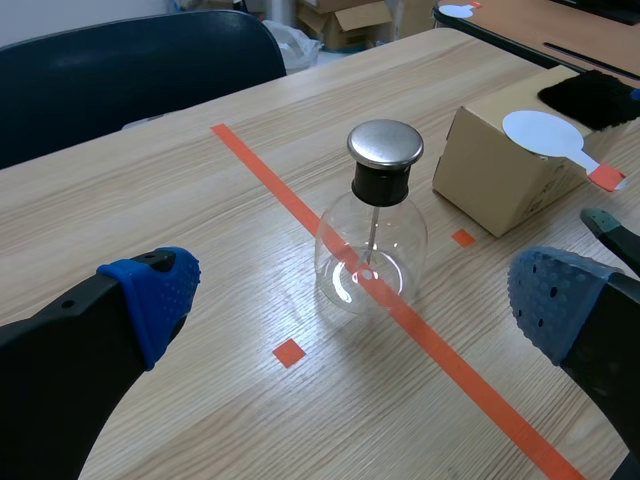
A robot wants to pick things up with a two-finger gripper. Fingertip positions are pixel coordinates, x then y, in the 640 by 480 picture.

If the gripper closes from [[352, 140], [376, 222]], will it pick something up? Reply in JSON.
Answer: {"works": true}

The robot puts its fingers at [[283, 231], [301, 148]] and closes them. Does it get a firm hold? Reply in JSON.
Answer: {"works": false, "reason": "misses"}

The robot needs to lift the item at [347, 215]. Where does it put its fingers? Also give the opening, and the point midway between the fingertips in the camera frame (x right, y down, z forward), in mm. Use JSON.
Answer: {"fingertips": [[324, 190], [436, 171]], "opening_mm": 83, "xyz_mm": [41, -46, 272]}

